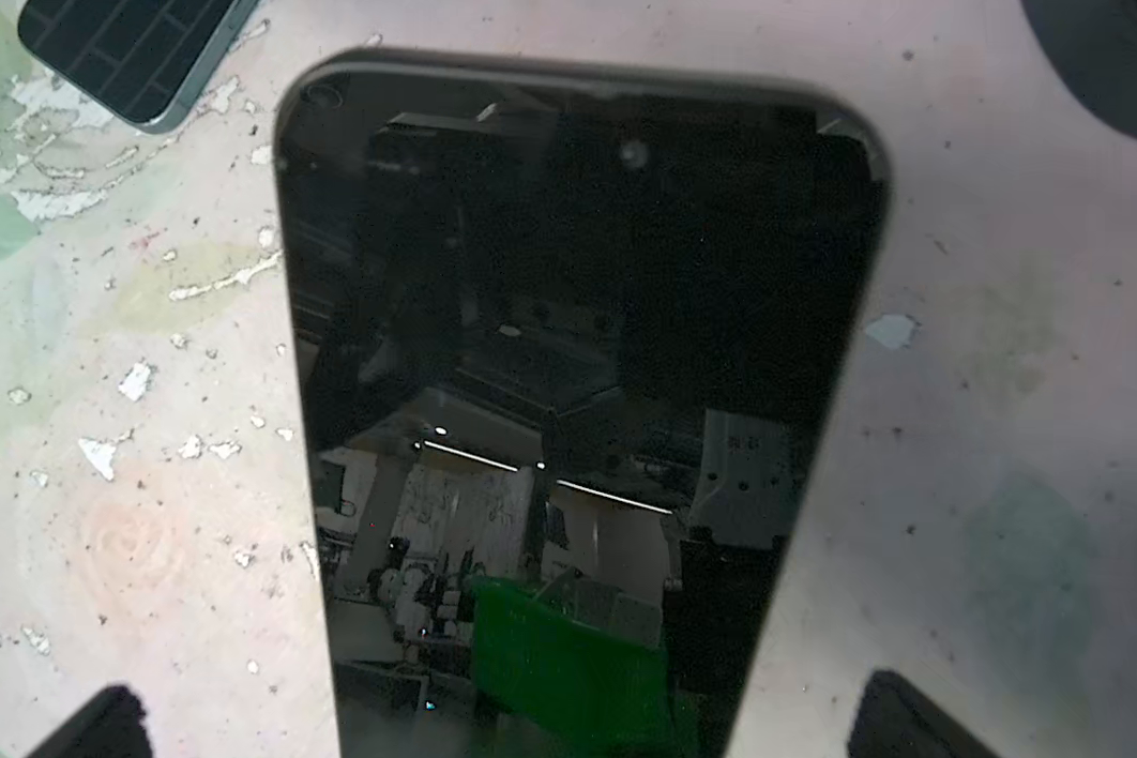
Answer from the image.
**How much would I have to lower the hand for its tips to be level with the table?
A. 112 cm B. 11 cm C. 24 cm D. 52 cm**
B. 11 cm

